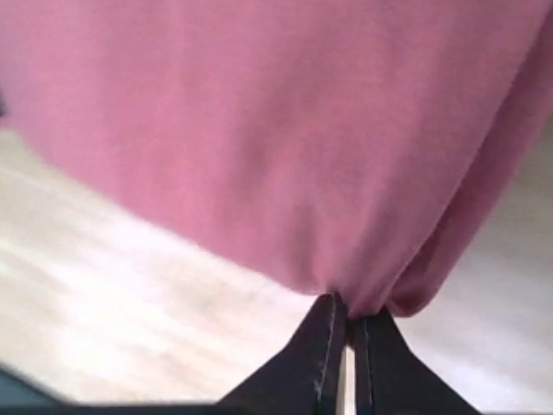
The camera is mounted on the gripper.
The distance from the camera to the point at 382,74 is one hundred forty-three millimetres.
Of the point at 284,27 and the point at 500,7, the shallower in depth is the point at 500,7.
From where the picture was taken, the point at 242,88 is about one hundred sixty-three millimetres away.
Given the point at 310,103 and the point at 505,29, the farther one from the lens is the point at 310,103.
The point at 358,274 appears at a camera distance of one hundred forty-three millimetres.
